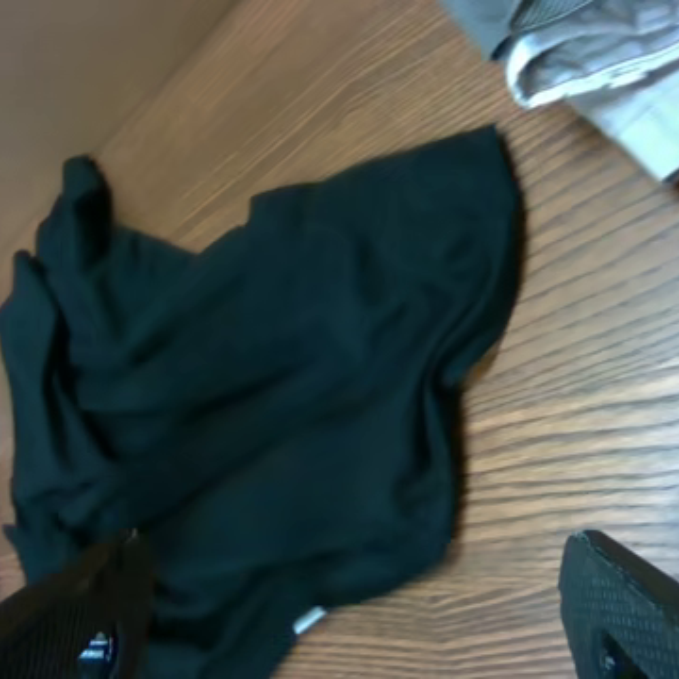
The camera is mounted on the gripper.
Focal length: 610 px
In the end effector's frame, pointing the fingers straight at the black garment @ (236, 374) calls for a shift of 7.2 cm to the left and 10.0 cm down.
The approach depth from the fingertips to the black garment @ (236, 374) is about 25.0 cm.
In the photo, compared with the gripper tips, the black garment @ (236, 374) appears higher.
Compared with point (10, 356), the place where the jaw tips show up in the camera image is lower.
